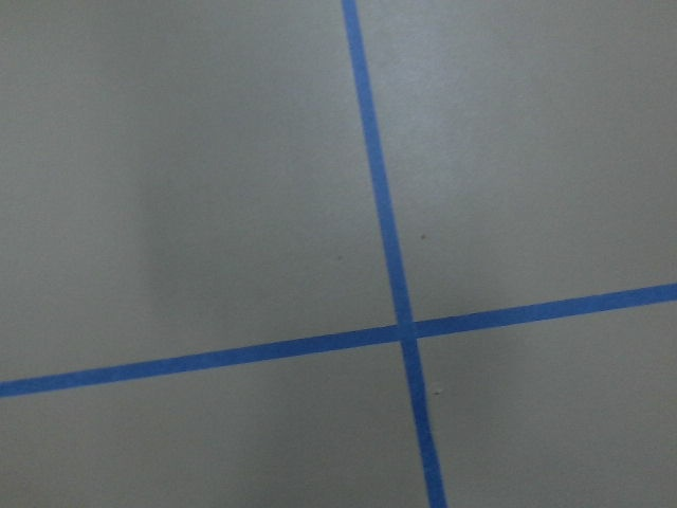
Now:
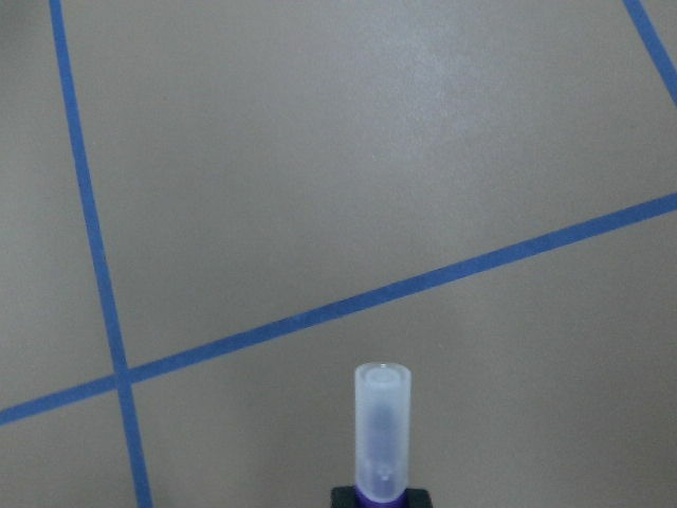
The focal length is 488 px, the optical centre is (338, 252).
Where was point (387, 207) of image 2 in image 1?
[101, 294]
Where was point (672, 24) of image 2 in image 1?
[405, 159]
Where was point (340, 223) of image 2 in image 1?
[54, 301]
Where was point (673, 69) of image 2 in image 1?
[393, 205]
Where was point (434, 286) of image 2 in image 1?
[123, 381]
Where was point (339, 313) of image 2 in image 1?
[31, 392]
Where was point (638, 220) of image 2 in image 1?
[321, 351]
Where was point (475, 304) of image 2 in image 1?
[155, 406]
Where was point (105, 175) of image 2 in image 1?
out of view
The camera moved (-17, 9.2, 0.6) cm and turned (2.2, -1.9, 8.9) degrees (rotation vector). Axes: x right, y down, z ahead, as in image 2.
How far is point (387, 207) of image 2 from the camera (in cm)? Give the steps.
In image 1: (101, 294)
Lens distortion: small
Without the rotation = (101, 294) rotated by (-2.2, 1.9, -8.9) degrees = (130, 347)
Shift in x = 130 - 387 = -257 px
Pixels from centre = 130 - 338 = -208 px
Depth = (focal length · move right - pixels from centre · move ahead) / shift = (488 · (-17) - (-208) · 0.6) / (-257) = (-8296 - (-124.8)) / (-257) = -8171.2 / (-257) = 31.8 cm
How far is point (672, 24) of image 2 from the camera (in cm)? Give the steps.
In image 1: (405, 159)
Lens distortion: small
Without the rotation = (405, 159) rotated by (-2.2, 1.9, -8.9) degrees = (407, 167)
Shift in x = 407 - 672 = -265 px
Pixels from centre = 407 - 338 = 69 px
Depth = (focal length · move right - pixels from centre · move ahead) / shift = (488 · (-17) - 69 · 0.6) / (-265) = (-8296 - 41.4) / (-265) = -8337.4 / (-265) = 31.5 cm
